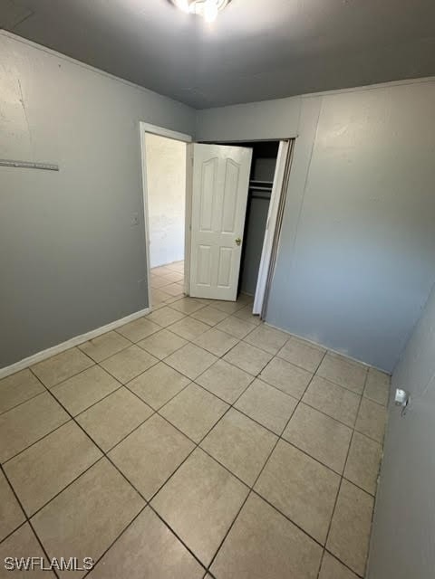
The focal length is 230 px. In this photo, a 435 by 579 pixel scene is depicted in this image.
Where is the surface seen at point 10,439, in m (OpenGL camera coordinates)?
(-1.27, -0.92, -1.42)

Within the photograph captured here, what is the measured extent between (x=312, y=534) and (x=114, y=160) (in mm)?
2935

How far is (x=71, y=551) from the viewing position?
3.30ft

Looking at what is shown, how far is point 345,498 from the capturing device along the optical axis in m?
1.26

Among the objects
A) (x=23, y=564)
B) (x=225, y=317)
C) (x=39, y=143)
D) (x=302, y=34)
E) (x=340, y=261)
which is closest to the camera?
(x=23, y=564)

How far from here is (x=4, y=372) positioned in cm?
184

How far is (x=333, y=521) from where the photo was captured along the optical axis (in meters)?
1.16

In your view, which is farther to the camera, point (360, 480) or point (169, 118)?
point (169, 118)

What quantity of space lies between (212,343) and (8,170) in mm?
2144

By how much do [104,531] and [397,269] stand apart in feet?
8.51

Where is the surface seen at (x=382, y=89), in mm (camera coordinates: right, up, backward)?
(1259, 1528, -1762)

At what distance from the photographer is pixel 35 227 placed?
179cm

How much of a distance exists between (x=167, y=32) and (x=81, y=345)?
2.50 m

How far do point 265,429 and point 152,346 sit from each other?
1.30 metres

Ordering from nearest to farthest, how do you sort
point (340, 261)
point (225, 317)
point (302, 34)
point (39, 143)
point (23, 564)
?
1. point (23, 564)
2. point (302, 34)
3. point (39, 143)
4. point (340, 261)
5. point (225, 317)

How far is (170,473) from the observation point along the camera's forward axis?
1.30 m

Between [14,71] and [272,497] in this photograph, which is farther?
[14,71]

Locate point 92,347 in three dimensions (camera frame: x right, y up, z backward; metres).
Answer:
(-1.22, -0.57, -2.26)

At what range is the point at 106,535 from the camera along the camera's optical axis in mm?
1057

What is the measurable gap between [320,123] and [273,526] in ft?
9.41

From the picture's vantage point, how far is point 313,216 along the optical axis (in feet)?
7.48

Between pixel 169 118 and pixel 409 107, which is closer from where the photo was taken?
pixel 409 107

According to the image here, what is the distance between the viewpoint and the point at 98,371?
1987mm
